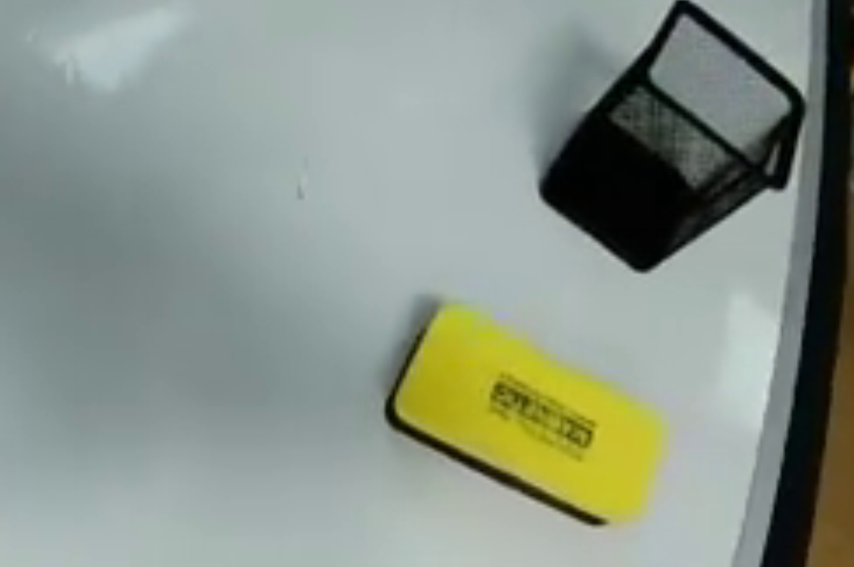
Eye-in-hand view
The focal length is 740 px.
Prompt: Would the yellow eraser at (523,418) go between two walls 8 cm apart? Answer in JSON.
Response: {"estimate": true}

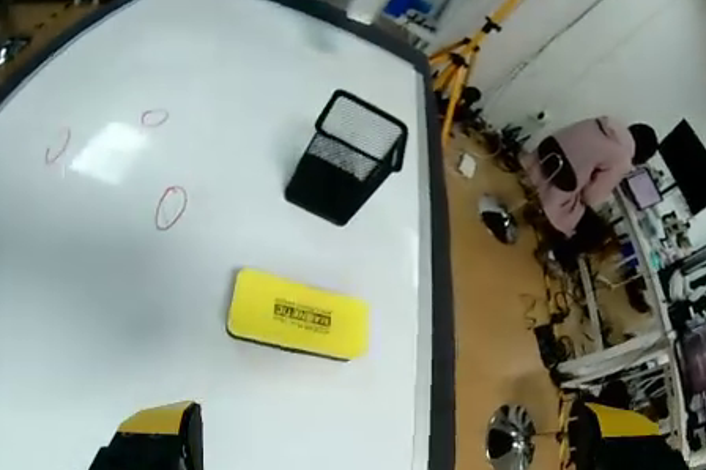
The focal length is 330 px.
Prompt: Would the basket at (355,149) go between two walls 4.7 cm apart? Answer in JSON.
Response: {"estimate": false}

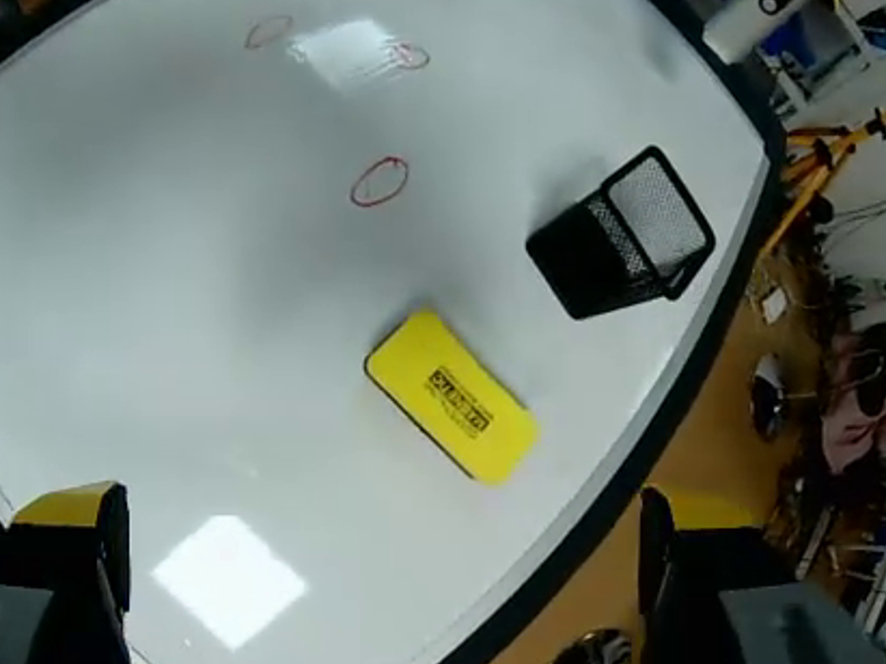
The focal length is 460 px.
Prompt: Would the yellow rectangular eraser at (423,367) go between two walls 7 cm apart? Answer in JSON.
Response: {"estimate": true}

